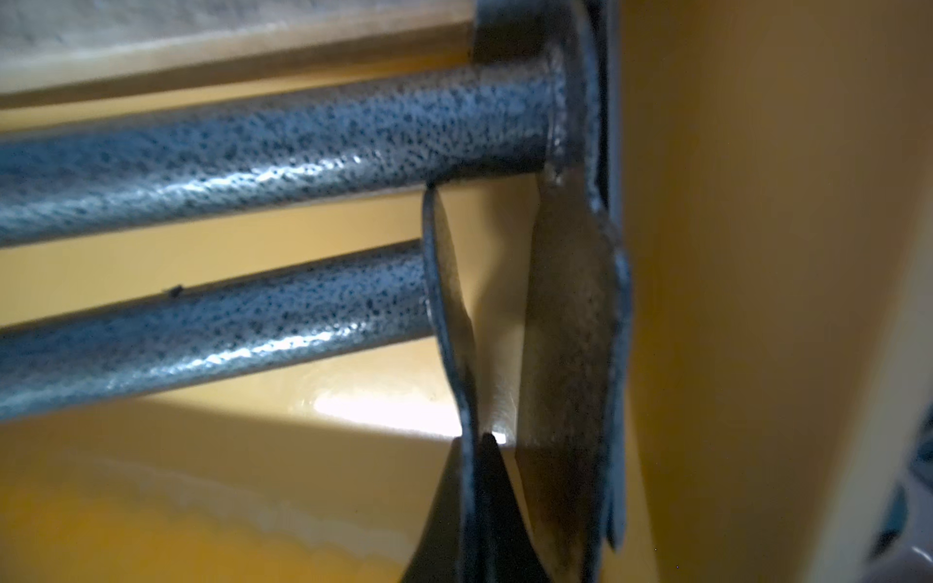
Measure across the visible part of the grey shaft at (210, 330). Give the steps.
Real size ≈ 2.2 cm
Endpoints: (201, 286), (220, 378)
Apparent size = √((220 − 201)² + (378 − 286)²) = 94 px
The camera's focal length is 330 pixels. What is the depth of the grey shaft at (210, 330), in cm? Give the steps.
Distance from the camera = focal length × real size / apparent size = 330 × 2.2 / 94 = 7.7 cm
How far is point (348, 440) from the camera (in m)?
0.138
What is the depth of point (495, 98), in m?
0.069
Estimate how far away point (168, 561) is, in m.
0.126
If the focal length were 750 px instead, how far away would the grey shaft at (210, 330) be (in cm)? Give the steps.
Distance from the camera = focal length × real size / apparent size = 750 × 2.2 / 94 = 17.6 cm
